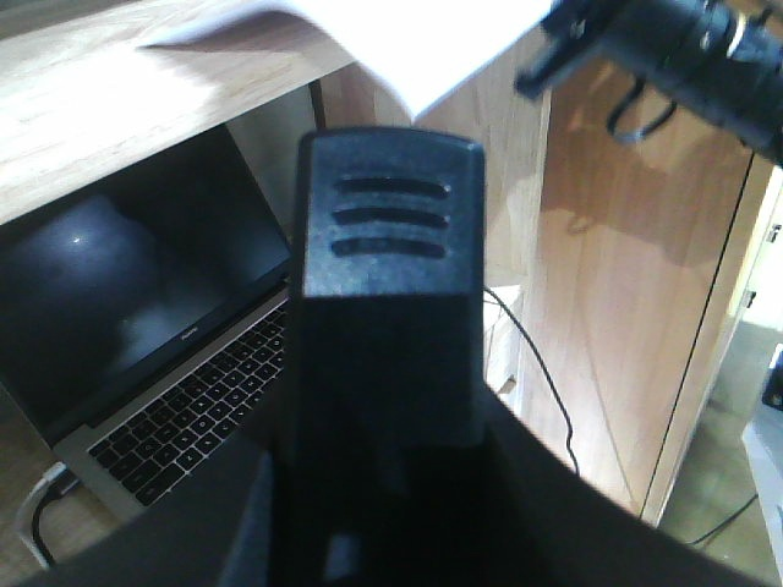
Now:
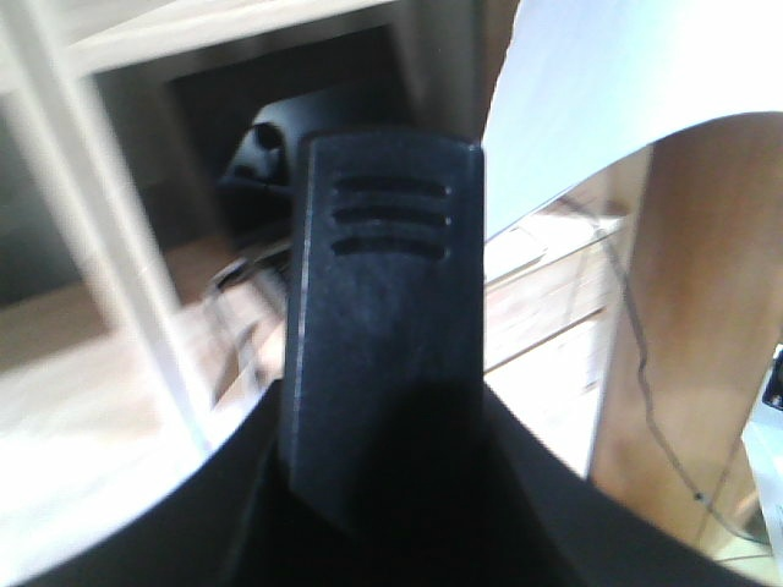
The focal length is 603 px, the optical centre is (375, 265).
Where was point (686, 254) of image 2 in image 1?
[573, 297]
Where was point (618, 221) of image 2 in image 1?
[516, 288]
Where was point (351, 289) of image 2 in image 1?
moved
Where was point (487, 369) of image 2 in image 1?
hidden
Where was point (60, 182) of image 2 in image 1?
out of view
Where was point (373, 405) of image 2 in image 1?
moved
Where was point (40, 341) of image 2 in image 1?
out of view
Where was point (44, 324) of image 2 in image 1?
out of view
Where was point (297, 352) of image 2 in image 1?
moved
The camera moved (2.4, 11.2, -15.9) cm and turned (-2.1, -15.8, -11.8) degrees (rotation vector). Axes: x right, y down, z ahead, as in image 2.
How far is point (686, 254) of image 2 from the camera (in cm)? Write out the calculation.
Same point in image 1: (573, 297)
Lens distortion: small
Corrected for the turn = (573, 297) rotated by (2.1, 15.8, 11.8) degrees = (769, 342)
Parallax in y = 342 - 254 = 88 px
Pixels from centre = 342 - 265 = 77 px
Depth = (focal length × move down - pixels from centre × move ahead) / parallax = (603 × 11.2 - 77 × (-15.9)) / 88 = (6753.6 - (-1224.3)) / 88 = 7977.9 / 88 = 90.7 cm
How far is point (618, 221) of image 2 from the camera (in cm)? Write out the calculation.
Same point in image 1: (516, 288)
Lens distortion: small
Corrected for the turn = (516, 288) rotated by (2.1, 15.8, 11.8) degrees = (700, 317)
Parallax in y = 317 - 221 = 96 px
Pixels from centre = 317 - 265 = 52 px
Depth = (focal length × move down - pixels from centre × move ahead) / parallax = (603 × 11.2 - 52 × (-15.9)) / 96 = (6753.6 - (-826.8)) / 96 = 7580.4 / 96 = 79.0 cm
